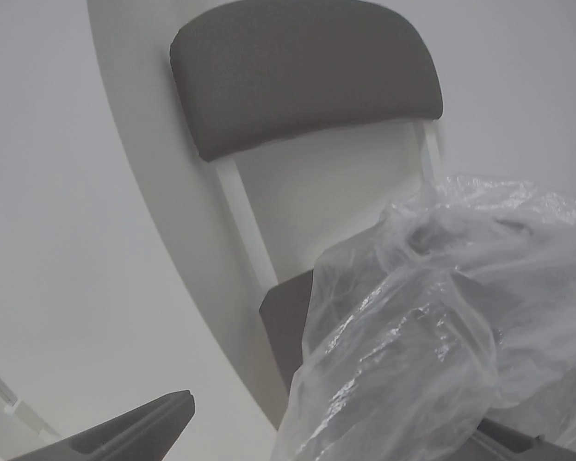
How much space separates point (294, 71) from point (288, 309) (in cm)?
27.7

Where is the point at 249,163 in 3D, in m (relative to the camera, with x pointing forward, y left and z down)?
(0.399, 0.064, -0.112)

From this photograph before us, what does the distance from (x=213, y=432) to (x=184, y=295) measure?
0.748ft

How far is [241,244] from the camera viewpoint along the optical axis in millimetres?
292

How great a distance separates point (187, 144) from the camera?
0.252 meters

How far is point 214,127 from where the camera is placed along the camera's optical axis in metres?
0.248

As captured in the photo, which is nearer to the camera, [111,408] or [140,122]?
[140,122]

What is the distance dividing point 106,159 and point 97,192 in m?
0.026

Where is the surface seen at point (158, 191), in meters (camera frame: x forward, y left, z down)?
(0.176, 0.100, -0.033)

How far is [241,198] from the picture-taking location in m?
0.283

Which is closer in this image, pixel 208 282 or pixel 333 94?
pixel 208 282

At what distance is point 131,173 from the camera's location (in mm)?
149

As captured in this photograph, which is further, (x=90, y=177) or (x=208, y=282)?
(x=208, y=282)

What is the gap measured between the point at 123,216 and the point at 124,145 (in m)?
0.051

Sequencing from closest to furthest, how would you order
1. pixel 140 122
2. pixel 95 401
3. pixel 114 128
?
pixel 114 128, pixel 140 122, pixel 95 401

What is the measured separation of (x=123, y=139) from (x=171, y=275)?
104mm

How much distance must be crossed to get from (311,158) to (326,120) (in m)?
0.114

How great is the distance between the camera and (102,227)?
0.162 metres

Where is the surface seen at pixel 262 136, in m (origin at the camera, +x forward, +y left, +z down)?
(0.269, 0.029, -0.107)

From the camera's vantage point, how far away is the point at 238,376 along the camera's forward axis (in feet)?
0.659

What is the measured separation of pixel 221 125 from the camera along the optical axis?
9.80 inches

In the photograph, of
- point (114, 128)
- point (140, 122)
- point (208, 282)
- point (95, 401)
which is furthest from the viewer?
point (95, 401)

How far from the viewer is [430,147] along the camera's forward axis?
0.370m
